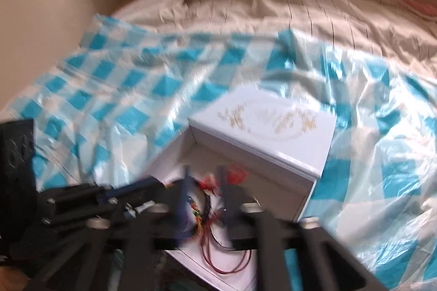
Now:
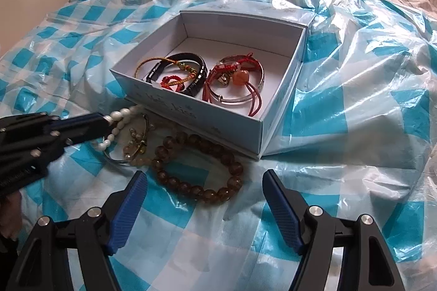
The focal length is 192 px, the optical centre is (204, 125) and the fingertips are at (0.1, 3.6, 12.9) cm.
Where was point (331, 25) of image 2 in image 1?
[349, 145]
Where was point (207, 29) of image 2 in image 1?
[217, 147]
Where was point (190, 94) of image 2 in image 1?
[192, 237]
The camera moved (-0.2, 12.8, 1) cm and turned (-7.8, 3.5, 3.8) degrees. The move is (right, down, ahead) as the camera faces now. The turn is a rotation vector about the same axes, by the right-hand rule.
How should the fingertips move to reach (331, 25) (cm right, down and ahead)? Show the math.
Same point in image 1: (349, 145)
Lens distortion: too large to triangulate
Depth by eye ≈ 19.7 cm
Right of the camera ≈ 17.8 cm
Down from the camera ≈ -14.1 cm
From the fingertips = (right, down, depth) - fingertips = (17.8, -14.1, 19.7) - (0.1, 3.6, 12.9) = (17.7, -17.7, 6.8) cm
Between the fingers? no
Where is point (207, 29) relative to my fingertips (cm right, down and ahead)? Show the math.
Same point in image 1: (217, 147)
Lens distortion: too large to triangulate
Depth by eye ≈ 24.6 cm
Right of the camera ≈ 0.4 cm
Down from the camera ≈ -13.5 cm
From the fingertips = (right, down, depth) - fingertips = (0.4, -13.5, 24.6) - (0.1, 3.6, 12.9) = (0.3, -17.1, 11.7) cm
Between the fingers? no
